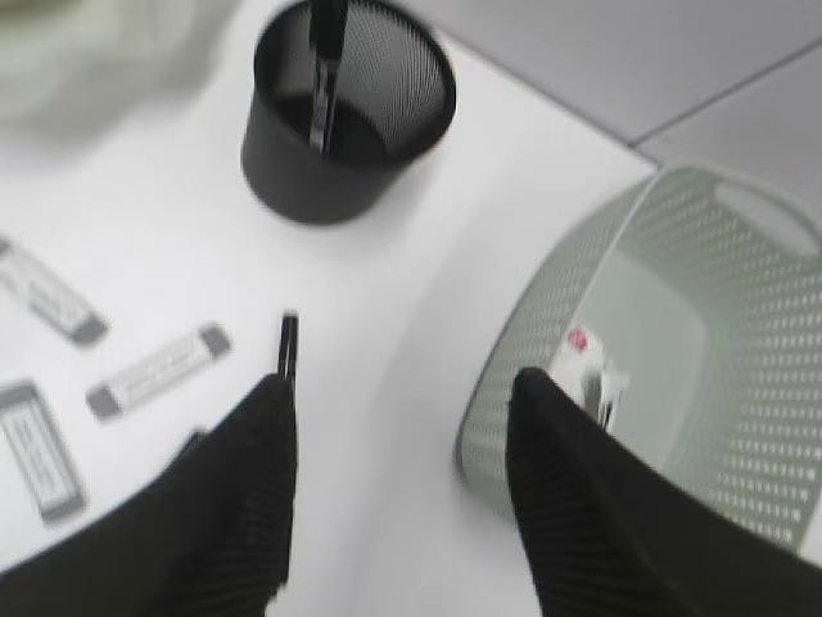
I need to know which of the waste paper seen at (x=592, y=373) and the basket seen at (x=668, y=346) is closer to the gripper fingertips. -> waste paper
